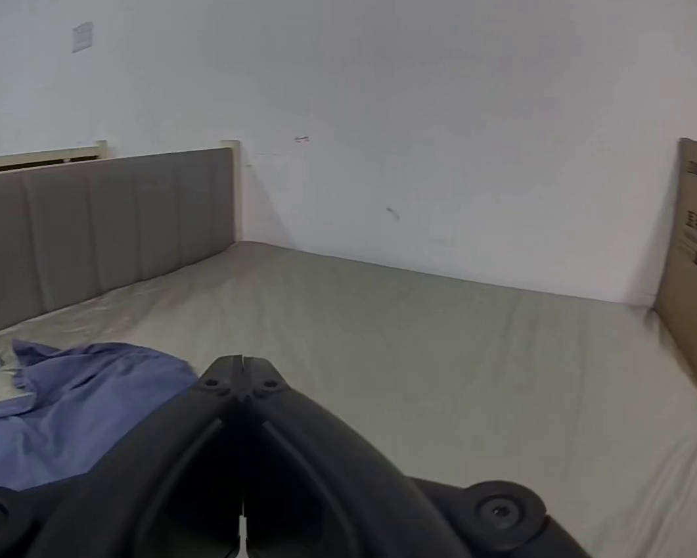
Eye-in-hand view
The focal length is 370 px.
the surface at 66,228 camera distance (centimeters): 69
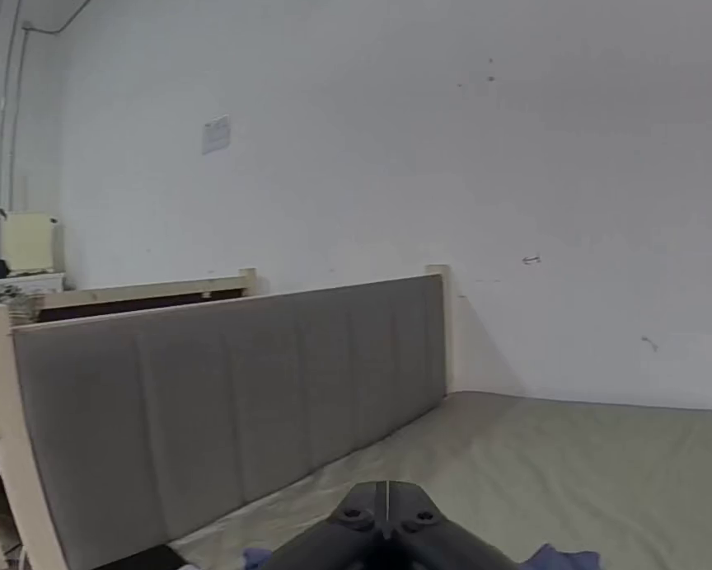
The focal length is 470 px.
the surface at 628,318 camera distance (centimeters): 111
